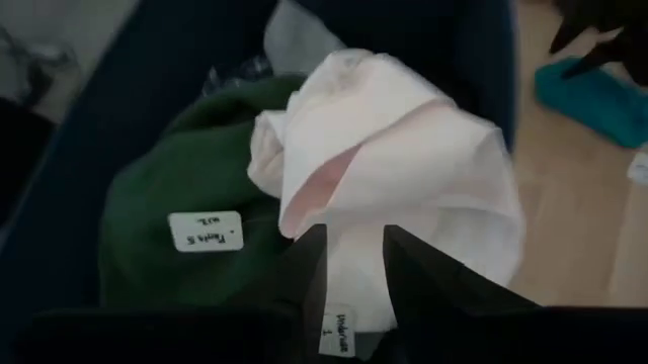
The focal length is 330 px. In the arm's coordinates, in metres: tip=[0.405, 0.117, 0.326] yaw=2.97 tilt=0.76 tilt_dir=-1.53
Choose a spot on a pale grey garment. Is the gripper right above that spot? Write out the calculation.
Pale grey garment: at (300, 41)
Where the gripper would land: (389, 298)
Error right in the picture ~ -0.067 m
Error up in the picture ~ 0.244 m
Picture right, in the arm's axes = (cos(yaw), sin(yaw)) = (cos(2.97), sin(2.97)) = (-0.985, 0.171)
Picture up, in the arm's axes = (-sin(yaw), cos(yaw)) = (-0.171, -0.985)
Move = error right * picture right + error up * picture up = -0.067 * (-0.985, 0.171) + 0.244 * (-0.171, -0.985) = (0.024, -0.252) m
New position = tip + move = (0.405, 0.117) + (0.024, -0.252) = (0.429, -0.135) m
Length of the move = sqrt(0.024**2 + (-0.252)**2) = 0.253 m
Lined up (within 0.02 m)? 0.253 >= 0.02, so no
